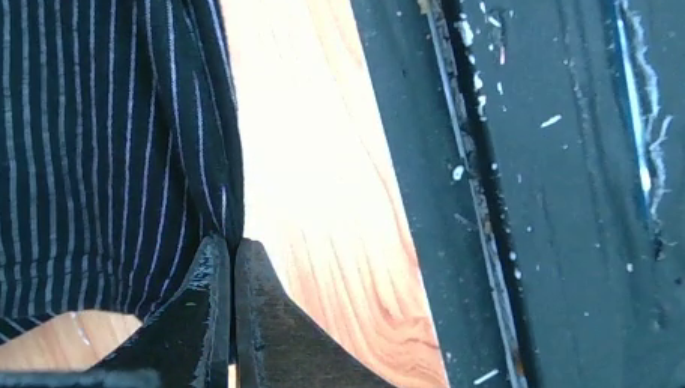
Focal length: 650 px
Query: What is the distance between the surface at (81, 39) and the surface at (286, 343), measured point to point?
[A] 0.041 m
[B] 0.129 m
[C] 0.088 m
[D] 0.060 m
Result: B
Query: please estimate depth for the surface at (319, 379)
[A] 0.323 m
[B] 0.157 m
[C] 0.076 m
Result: C
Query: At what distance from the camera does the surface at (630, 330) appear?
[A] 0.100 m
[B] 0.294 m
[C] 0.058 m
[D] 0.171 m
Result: B
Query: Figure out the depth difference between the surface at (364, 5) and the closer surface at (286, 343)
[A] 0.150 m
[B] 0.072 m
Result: A
